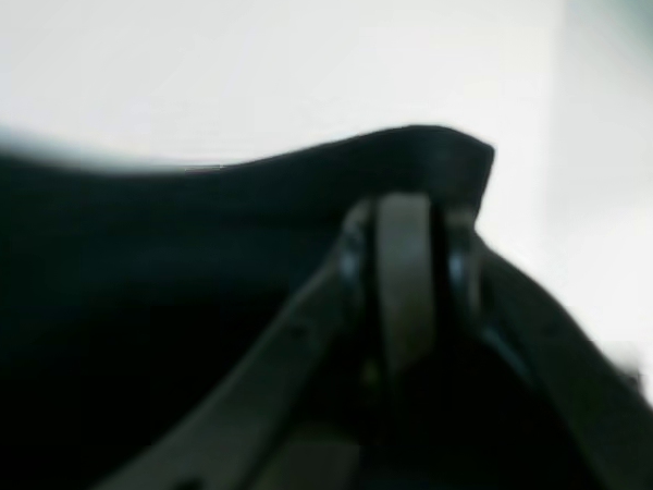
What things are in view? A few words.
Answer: dark cloth-like item, gripper fingers, white background
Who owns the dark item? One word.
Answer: Unknown
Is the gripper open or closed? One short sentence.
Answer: The gripper looks closed, with its fingertips close together.
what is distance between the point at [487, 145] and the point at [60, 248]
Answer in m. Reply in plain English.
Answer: distance from the point at [487, 145] to the point at [60, 248] is roughly 0.176 metres
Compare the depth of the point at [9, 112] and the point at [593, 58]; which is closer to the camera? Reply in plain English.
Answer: In the depth comparison of the point at [9, 112] and the point at [593, 58], the closer one is the point at [9, 112].
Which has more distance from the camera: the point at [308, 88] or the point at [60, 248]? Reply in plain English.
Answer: Depth comparison of the point at [60, 248] and the point at [308, 88]: the farther is the point at [308, 88].
